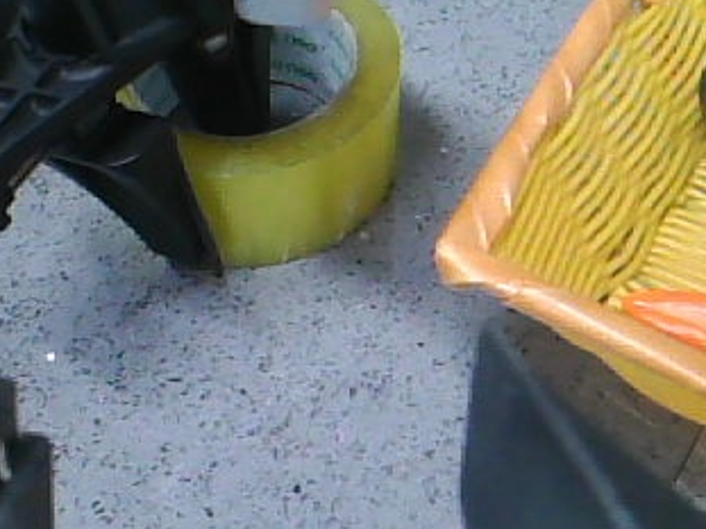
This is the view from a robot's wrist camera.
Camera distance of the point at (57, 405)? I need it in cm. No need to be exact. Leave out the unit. 35
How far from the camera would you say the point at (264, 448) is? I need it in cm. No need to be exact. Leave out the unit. 34
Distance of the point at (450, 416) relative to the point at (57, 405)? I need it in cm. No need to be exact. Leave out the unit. 12
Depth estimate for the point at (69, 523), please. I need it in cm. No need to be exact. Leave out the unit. 33
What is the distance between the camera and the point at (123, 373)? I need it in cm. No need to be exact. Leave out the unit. 36
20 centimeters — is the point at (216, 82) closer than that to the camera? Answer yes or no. no
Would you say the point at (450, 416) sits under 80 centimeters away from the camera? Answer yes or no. yes
